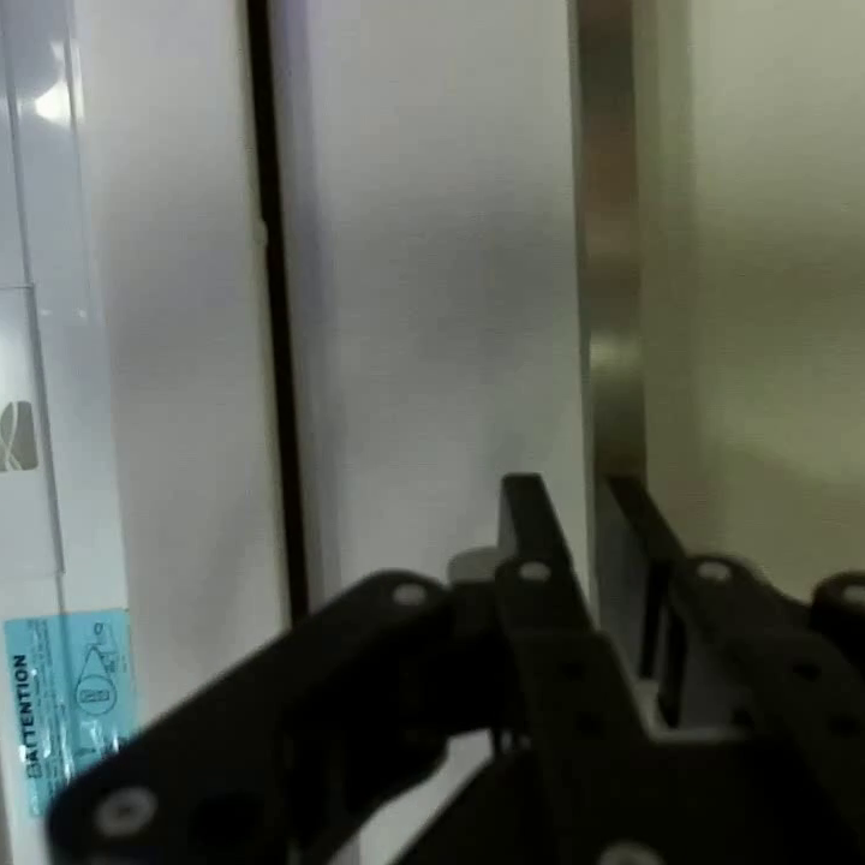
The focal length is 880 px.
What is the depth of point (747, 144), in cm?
20.6
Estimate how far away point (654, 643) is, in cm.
13.3
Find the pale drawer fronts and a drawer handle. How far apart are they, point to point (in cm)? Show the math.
Pale drawer fronts: pixel (783, 288), depth ~ 20.9 cm
Drawer handle: pixel (608, 299), depth ~ 19.9 cm
Difference across the image ~ 4.4 cm
Depth difference = 20.9 - 19.9 = 1.0 cm
Straight-line distance = sqrt(difference across the image**2 + depth difference**2) = sqrt(4.4**2 + 1.0**2) = 4.5 cm
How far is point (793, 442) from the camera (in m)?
0.213
